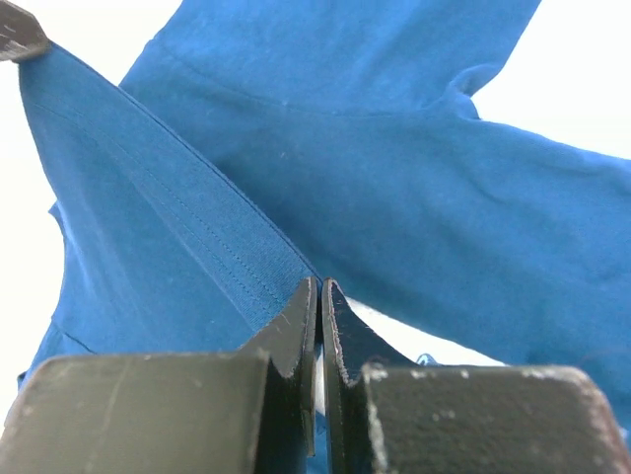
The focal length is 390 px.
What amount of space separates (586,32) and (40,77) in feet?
0.799

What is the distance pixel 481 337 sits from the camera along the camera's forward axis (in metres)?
0.192

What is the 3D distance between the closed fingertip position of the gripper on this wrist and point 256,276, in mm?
27

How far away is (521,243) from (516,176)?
32mm

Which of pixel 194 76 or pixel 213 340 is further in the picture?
pixel 194 76

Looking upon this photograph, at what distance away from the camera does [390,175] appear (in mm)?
206

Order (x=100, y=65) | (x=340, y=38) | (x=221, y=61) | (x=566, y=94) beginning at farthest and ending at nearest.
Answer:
(x=100, y=65) > (x=221, y=61) > (x=340, y=38) > (x=566, y=94)

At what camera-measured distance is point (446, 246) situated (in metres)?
0.196

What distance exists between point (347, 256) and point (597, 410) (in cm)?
18.3

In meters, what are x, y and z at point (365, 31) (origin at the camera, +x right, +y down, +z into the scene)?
(0.023, -0.115, 0.209)

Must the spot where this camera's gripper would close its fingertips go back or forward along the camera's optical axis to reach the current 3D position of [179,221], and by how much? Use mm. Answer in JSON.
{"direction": "forward", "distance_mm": 22}

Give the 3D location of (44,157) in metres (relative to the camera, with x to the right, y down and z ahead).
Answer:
(-0.136, -0.042, 0.187)

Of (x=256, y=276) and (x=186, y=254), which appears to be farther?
(x=186, y=254)

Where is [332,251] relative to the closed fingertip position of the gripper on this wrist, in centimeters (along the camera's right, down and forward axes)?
(0.7, -1.3, 6.7)

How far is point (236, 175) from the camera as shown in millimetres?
234

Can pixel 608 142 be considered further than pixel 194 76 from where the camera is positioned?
No

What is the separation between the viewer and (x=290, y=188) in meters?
0.223

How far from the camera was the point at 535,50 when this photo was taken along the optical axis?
0.185m

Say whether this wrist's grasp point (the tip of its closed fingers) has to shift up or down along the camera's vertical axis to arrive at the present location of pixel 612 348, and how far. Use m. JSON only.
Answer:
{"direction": "down", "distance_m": 0.029}

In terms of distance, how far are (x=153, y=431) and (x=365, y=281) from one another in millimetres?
184

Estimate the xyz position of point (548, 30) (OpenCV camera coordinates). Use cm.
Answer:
(10.8, -10.2, 18.3)

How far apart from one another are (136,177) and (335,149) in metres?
0.102

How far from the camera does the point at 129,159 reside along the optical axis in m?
0.169

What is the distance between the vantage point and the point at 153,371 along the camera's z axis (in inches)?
1.29

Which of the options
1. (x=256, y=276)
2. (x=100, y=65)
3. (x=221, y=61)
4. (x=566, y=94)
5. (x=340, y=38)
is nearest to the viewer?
(x=256, y=276)

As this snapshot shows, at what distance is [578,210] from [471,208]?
47mm

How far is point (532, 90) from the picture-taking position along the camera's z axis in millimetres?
186
